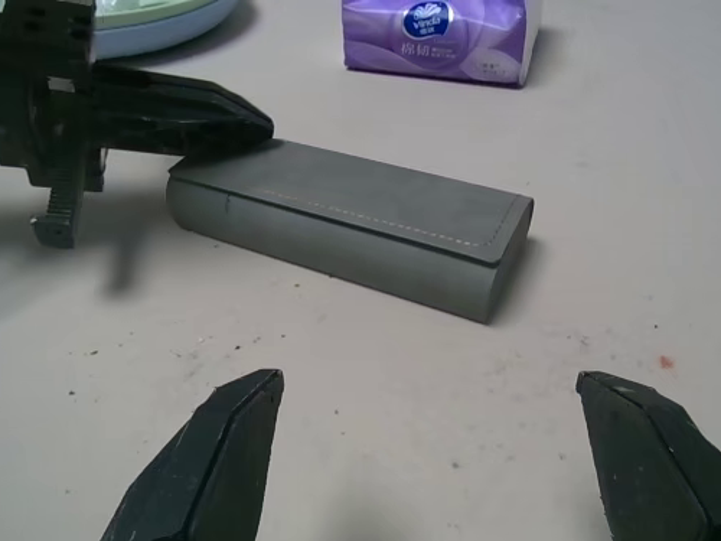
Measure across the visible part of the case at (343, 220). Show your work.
Actual span ≈ 5.3 cm
Opposite edges: (328, 275), (361, 158)
Apparent span = sqrt((361 - 328)^2 + (275 - 158)^2) = 122 px
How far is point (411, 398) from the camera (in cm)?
19.1
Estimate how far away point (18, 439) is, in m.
0.181
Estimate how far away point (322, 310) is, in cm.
21.9
